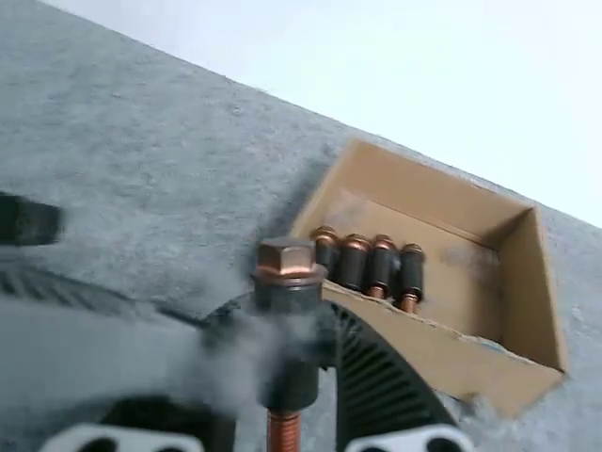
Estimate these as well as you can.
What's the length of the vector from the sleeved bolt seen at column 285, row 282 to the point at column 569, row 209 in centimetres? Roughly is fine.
Just about 43 centimetres.
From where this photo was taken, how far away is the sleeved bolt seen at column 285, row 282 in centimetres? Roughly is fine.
It's roughly 10 centimetres from the lens.
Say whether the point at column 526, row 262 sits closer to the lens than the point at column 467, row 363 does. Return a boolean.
false
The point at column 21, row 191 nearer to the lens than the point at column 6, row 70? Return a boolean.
true
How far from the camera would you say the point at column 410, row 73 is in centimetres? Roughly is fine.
41 centimetres or so.
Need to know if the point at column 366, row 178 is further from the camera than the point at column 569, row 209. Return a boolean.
false
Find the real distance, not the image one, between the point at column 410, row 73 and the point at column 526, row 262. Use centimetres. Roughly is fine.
My estimate is 22 centimetres.
